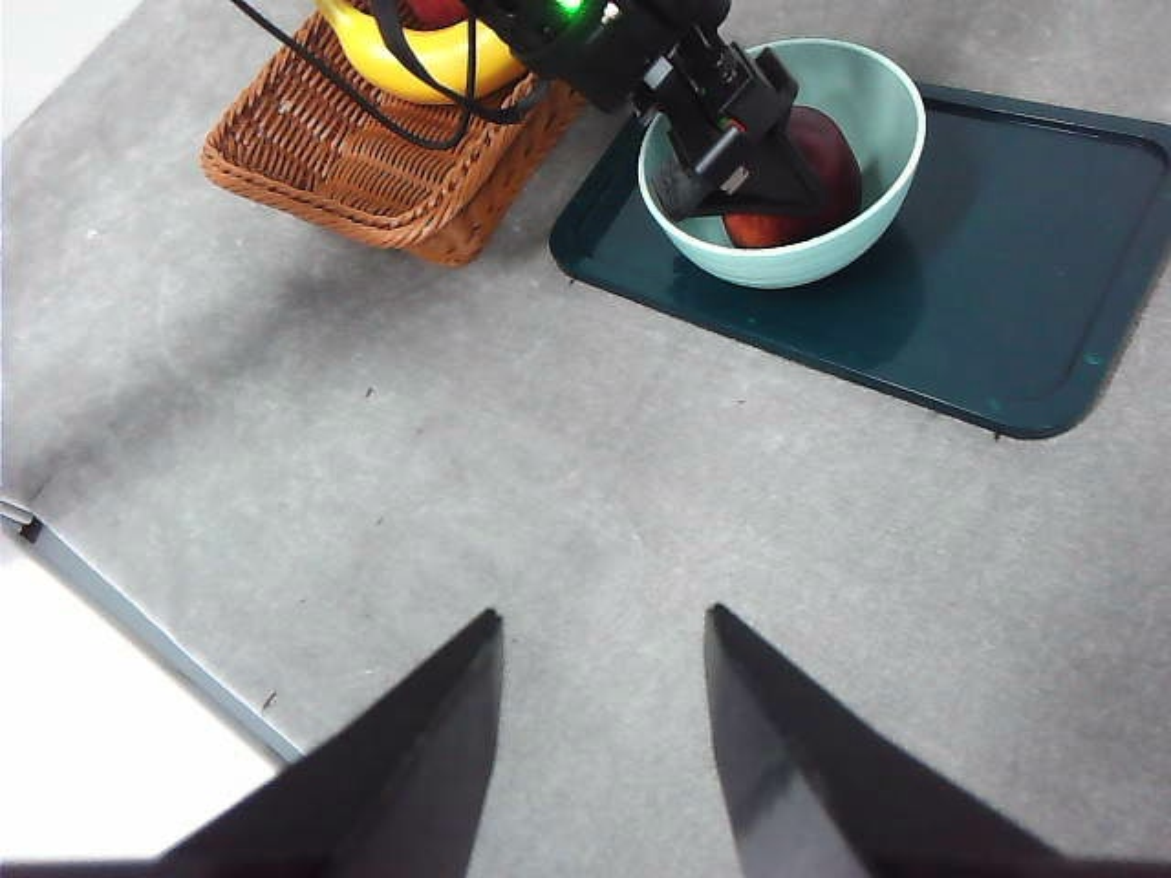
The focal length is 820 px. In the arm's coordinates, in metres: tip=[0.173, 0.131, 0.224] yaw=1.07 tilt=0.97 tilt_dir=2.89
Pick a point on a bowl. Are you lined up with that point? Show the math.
Bowl: pixel (879, 94)
Where the gripper would land if it went straight down: (798, 813)
Offset right in the picture ≈ 0.076 m
Offset up in the picture ≈ 0.274 m
Picture right, in the arm's axes = (cos(yaw), sin(yaw)) = (cos(1.07), sin(1.07)) = (0.480, 0.877)
Picture up, in the arm's axes = (-sin(yaw), cos(yaw)) = (-0.877, 0.480)
Move = offset right · picture right + offset up · picture up = 0.076 · (0.480, 0.877) + 0.274 · (-0.877, 0.480) = (-0.204, 0.198) m
Target = tip + move = (0.173, 0.131) + (-0.204, 0.198) = (-0.031, 0.329) m
Distance to move = √((-0.204)² + 0.198²) = 0.284 m
Lined up (within 0.02 m)? 0.284 ≥ 0.02, so no
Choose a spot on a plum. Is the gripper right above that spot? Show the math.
Plum: pixel (815, 154)
Where the gripper would land if it went straight down: (798, 813)
Offset right in the picture ≈ 0.045 m
Offset up in the picture ≈ 0.240 m
Picture right, in the arm's axes = (cos(yaw), sin(yaw)) = (cos(1.07), sin(1.07)) = (0.480, 0.877)
Picture up, in the arm's axes = (-sin(yaw), cos(yaw)) = (-0.877, 0.480)
Move = offset right · picture right + offset up · picture up = 0.045 · (0.480, 0.877) + 0.240 · (-0.877, 0.480) = (-0.189, 0.155) m
Target = tip + move = (0.173, 0.131) + (-0.189, 0.155) = (-0.016, 0.286) m
Distance to move = √((-0.189)² + 0.155²) = 0.244 m
Lined up (within 0.02 m)? 0.244 ≥ 0.02, so no
